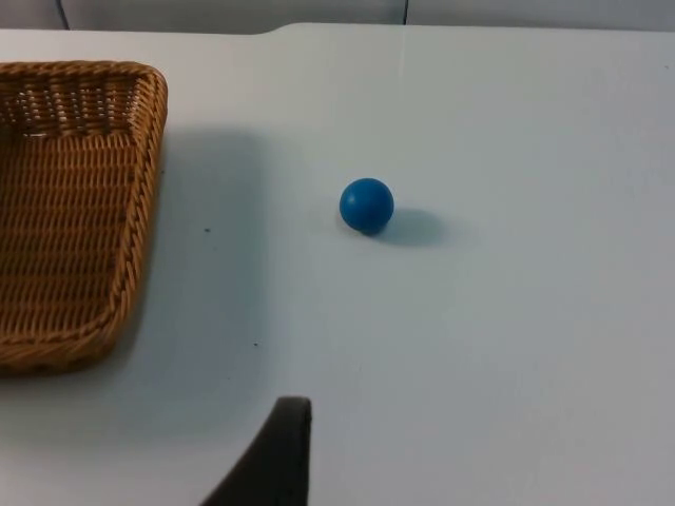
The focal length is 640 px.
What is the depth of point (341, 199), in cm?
52.0
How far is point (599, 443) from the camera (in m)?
0.414
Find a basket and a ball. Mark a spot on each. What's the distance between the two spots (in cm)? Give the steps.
Basket: at (63, 201), depth ≈ 53.4 cm
Ball: at (366, 203), depth ≈ 50.0 cm
Gap across the image ≈ 24.8 cm
Depth gap = 53.4 − 50.0 = 3.4 cm
Distance = √(gap across the image² + depth gap²) = √(24.8² + 3.4²) = 25.0 cm
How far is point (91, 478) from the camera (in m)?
0.392
